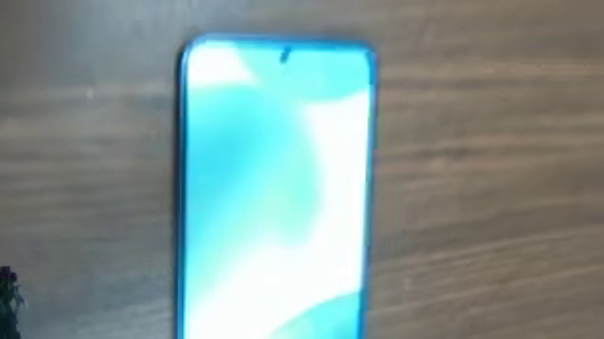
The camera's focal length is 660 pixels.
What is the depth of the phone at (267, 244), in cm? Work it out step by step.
Real span ≈ 7.5 cm
Edge pixels: (177, 243), (365, 246)
Span in the image = sqrt((365 - 177)^2 + (246 - 243)^2) = 188 px
Depth = focal length * real span / span in the image = 660 * 7.5 / 188 = 26.3 cm
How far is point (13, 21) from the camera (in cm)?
21.6
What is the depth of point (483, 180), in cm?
29.7
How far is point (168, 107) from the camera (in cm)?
23.9
